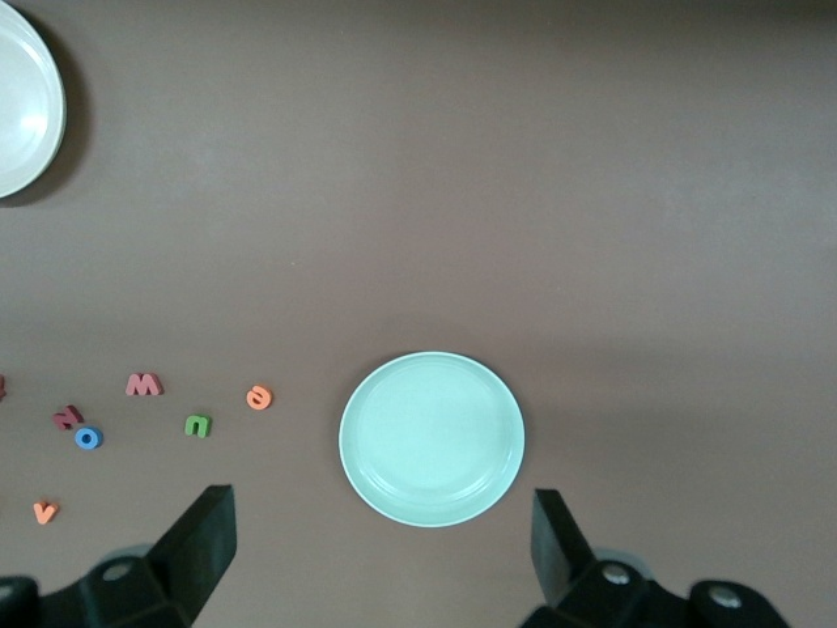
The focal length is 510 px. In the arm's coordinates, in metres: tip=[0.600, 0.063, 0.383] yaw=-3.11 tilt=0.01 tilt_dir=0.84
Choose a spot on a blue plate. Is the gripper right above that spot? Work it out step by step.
Blue plate: at (432, 428)
Going straight down, the gripper lands at: (411, 326)
Gap right in the image ≈ 0.021 m
Gap up in the image ≈ -0.114 m
Image right, in the arm's axes = (cos(yaw), sin(yaw)) = (cos(-3.11), sin(-3.11)) = (-1.000, -0.032)
Image up, in the arm's axes = (-sin(yaw), cos(yaw)) = (0.032, -1.000)
Move = gap right × image right + gap up × image up = 0.021 × (-1.000, -0.032) + (-0.114) × (0.032, -1.000) = (-0.025, 0.113) m
Target = tip + move = (0.600, 0.063) + (-0.025, 0.113) = (0.575, 0.176) m
Length of the move = √((-0.025)² + 0.113²) = 0.116 m
Lined up (within 0.02 m)? 0.116 ≥ 0.02, so no
